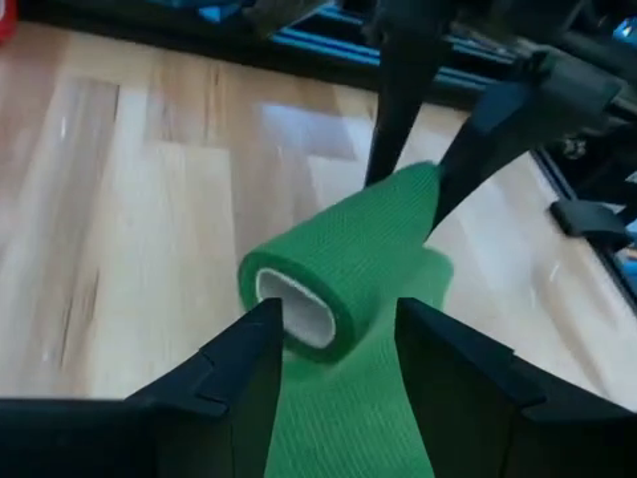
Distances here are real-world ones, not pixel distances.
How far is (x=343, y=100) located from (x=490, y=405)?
0.26 meters

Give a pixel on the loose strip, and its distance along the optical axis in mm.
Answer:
(344, 412), 161 mm

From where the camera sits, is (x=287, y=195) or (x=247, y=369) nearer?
(x=247, y=369)

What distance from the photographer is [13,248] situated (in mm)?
154

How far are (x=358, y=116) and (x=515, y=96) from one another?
0.458 feet

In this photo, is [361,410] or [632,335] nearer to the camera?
[361,410]

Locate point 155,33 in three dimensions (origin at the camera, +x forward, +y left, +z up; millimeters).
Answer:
(256, 100, 126)

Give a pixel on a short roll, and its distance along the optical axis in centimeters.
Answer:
(357,252), 12.9 centimeters

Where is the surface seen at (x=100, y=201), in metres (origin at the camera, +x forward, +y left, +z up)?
(0.181, 0.096, 0.017)

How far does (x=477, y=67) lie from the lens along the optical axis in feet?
1.15

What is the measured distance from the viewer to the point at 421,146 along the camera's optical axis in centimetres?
29.5

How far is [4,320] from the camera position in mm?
138

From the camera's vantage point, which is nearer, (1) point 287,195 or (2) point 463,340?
(2) point 463,340

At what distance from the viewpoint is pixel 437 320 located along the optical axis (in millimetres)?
88

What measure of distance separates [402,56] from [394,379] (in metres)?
0.12

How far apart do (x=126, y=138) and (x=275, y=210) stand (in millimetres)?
83

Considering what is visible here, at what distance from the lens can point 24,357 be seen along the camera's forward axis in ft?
0.44

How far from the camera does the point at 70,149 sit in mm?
192

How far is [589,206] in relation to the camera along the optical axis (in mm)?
306
